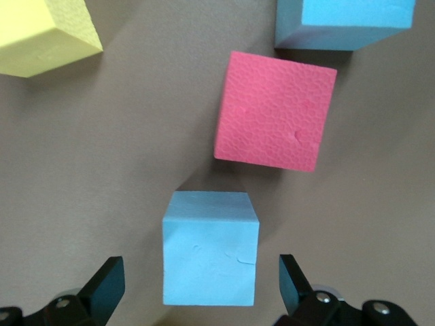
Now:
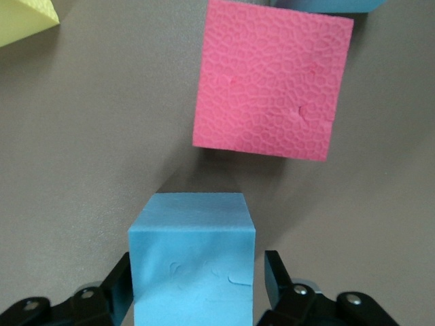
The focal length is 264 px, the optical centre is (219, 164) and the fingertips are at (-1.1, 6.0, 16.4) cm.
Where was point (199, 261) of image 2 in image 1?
[215, 245]
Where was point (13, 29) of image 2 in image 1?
[67, 56]
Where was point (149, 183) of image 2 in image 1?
[170, 182]
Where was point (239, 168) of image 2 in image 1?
[244, 172]
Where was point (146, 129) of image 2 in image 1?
[170, 138]
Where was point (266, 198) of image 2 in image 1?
[266, 197]
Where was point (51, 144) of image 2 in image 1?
[90, 147]
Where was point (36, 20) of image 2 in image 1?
[84, 49]
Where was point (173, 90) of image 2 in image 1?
[193, 108]
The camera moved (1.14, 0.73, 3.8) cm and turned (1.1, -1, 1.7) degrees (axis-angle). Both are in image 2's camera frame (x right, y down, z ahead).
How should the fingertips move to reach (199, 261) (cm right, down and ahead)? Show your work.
Match in image 1: (215, 245)
Lens distortion: small
Corrected for the turn = (215, 245) rotated by (-1.1, 1, -1.7) degrees = (222, 251)
Disparity in x = 222 − 199 = 23 px
Pixels from centre = 222 − 219 = 3 px
Depth = (focal length × move right − pixels from centre × move ahead) ÷ disparity = (264 × 1.14 − 3 × 3.8) ÷ 23 = (300.96 − 11.4) ÷ 23 = 289.56 ÷ 23 = 12.6 cm
Right of the camera = (x − centre x) × depth ÷ focal length = (199 − 219) × 12.6 ÷ 264 = -1.0 cm
Down from the camera = (y − centre y) × depth ÷ focal length = (261 − 164) × 12.6 ÷ 264 = 4.6 cm
From the fingertips = (right, down, depth) − fingertips = (-1.0, 4.6, 12.6) − (-1.1, 6.0, 16.4) = (0.1, -1.4, -3.8) cm
Between the fingers? maybe
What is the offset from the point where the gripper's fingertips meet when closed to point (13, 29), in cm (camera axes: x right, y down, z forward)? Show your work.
Match in image 1: (67, 56)
Lens distortion: small
Corrected for the turn = (67, 56) rotated by (-1.1, 1, -1.7) degrees = (71, 67)
Disparity in x = 71 − 13 = 58 px
Pixels from centre = 71 − 219 = -148 px
Depth = (focal length × move right − pixels from centre × move ahead) ÷ disparity = (264 × 1.14 − (-148) × 3.8) ÷ 58 = (300.96 − (-562.4)) ÷ 58 = 863.36 ÷ 58 = 14.9 cm
Right of the camera = (x − centre x) × depth ÷ focal length = (13 − 219) × 14.9 ÷ 264 = -11.6 cm
Down from the camera = (y − centre y) × depth ÷ focal length = (29 − 164) × 14.9 ÷ 264 = -7.6 cm
From the fingertips = (right, down, depth) − fingertips = (-11.6, -7.6, 14.9) − (-1.1, 6.0, 16.4) = (-10.5, -13.6, -1.5) cm
Between the fingers? no
